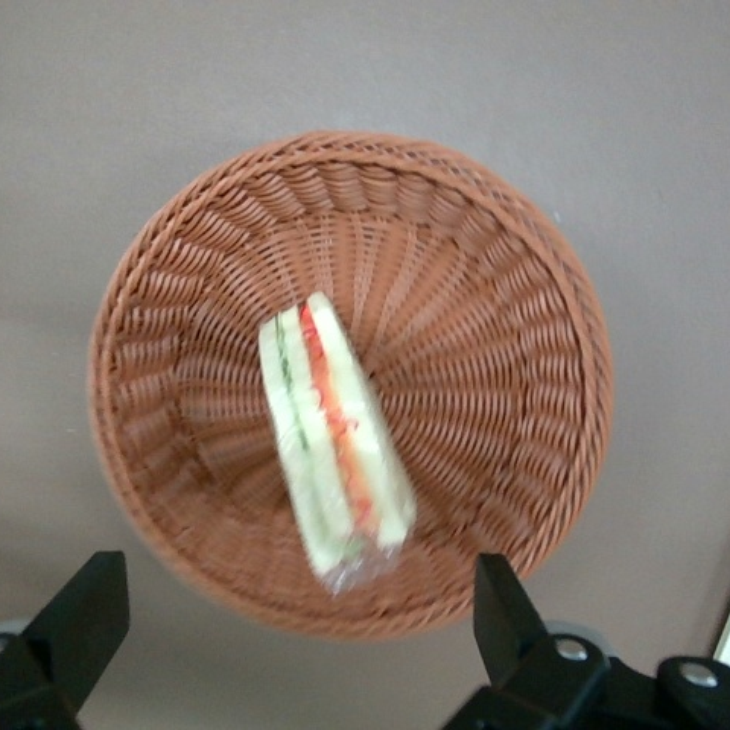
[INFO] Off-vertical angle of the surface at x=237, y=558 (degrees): 36
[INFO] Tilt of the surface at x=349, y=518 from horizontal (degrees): 36
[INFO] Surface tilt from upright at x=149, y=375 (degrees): 32
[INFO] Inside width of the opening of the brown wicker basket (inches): 10.8
